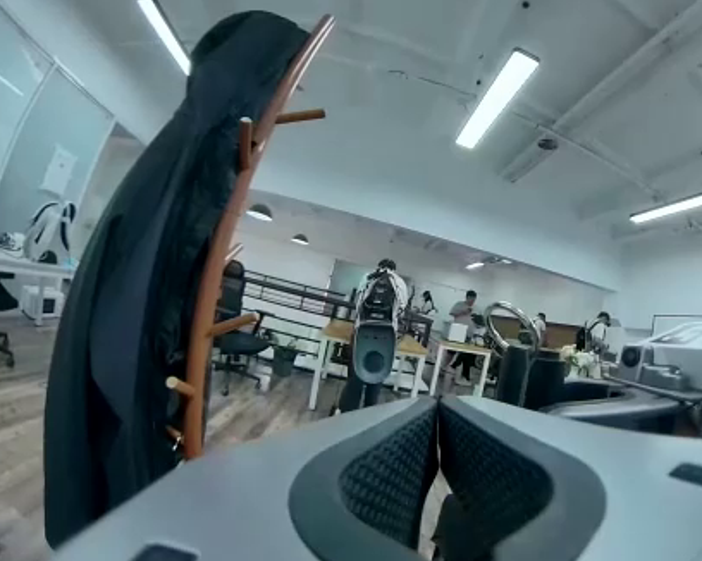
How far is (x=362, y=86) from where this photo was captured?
282.7 centimetres

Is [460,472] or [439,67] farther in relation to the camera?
[439,67]

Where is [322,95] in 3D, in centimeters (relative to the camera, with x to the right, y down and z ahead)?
(-51.4, -246.8, 315.9)

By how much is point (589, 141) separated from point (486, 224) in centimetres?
177.9

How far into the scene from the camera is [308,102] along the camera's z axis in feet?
10.951

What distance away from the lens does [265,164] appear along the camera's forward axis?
360.9 centimetres

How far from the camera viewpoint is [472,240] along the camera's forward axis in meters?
3.329

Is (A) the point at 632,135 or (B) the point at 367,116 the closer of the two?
(A) the point at 632,135

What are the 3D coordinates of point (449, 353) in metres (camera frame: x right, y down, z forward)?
(1.583, 1.243, 4.005)

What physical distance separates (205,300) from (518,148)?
12.241ft

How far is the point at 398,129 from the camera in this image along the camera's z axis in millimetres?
3296

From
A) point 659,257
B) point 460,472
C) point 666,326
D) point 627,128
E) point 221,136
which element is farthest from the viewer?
point 659,257

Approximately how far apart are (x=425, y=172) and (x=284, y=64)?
10.857 feet

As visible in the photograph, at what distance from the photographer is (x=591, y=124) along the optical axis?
1.712 metres

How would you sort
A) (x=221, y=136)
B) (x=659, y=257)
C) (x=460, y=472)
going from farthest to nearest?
(x=659, y=257) > (x=221, y=136) > (x=460, y=472)

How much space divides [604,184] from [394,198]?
3136 millimetres

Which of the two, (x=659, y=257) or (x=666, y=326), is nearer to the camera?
(x=666, y=326)

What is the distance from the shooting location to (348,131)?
3.437 m

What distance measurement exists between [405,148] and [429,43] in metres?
1.479

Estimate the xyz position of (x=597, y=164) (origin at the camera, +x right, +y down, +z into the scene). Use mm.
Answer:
(3091, -1556, 2177)

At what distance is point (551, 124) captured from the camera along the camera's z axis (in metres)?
2.101

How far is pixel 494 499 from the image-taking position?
60 mm

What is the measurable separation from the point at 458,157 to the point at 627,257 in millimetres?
3654
